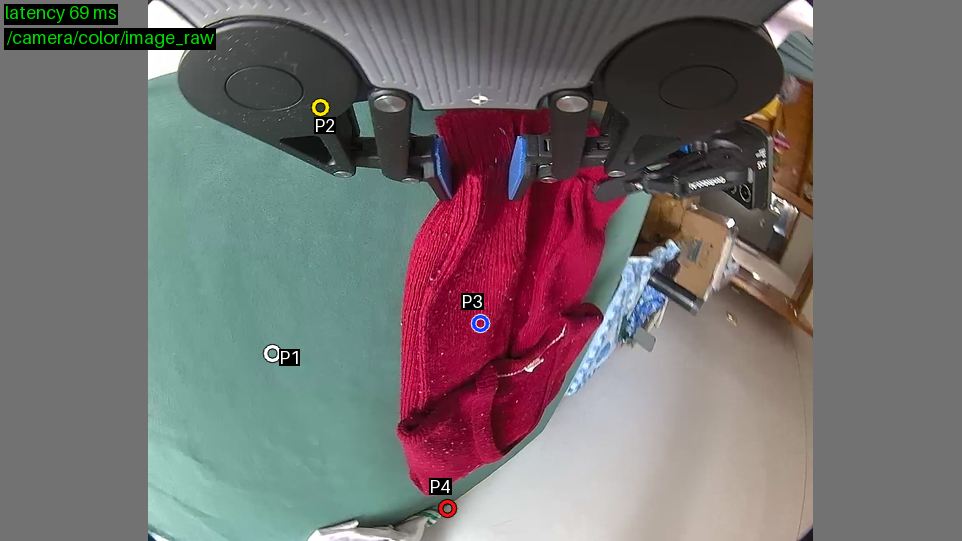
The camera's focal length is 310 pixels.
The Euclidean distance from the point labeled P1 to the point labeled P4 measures 64.6 centimetres.
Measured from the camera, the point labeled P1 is 13.2 centimetres away.
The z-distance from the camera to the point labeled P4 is 53.7 centimetres.
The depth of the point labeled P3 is 21.1 centimetres.
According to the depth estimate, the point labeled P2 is 5.4 centimetres from the camera.
